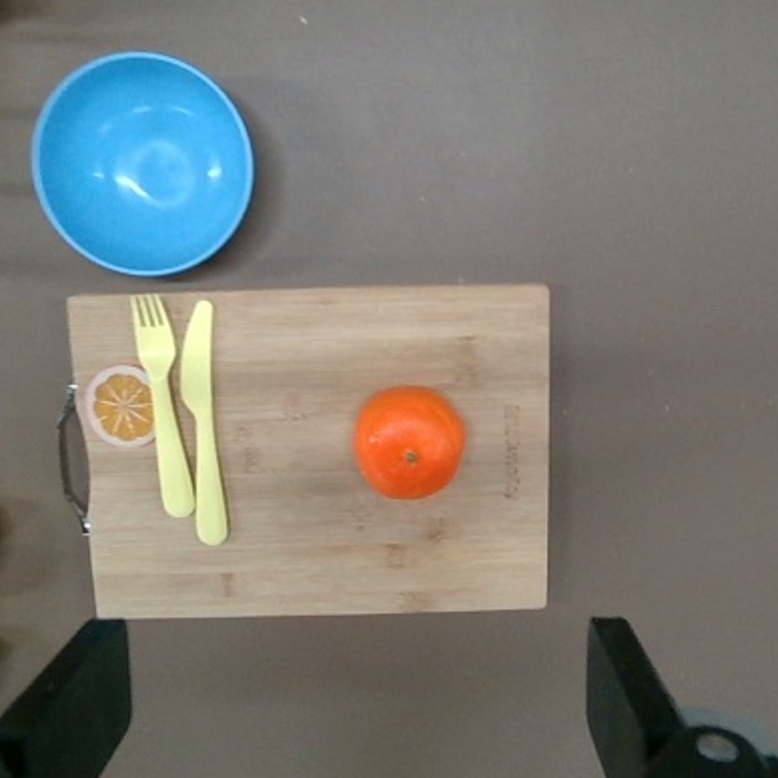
Prompt: If I flick the blue bowl at 143,147 sideways toward whichever left-or-right border of the image is closest, does it go left or right?
Response: Left

Prompt: Taking max over x of the image's centre point and the blue bowl at 143,147, which would be picked, the centre or the object?
Response: The centre

Prompt: Set down on a tray, which would leave more free space on it, the blue bowl at 143,147 or the orange at 410,434?
Response: The orange

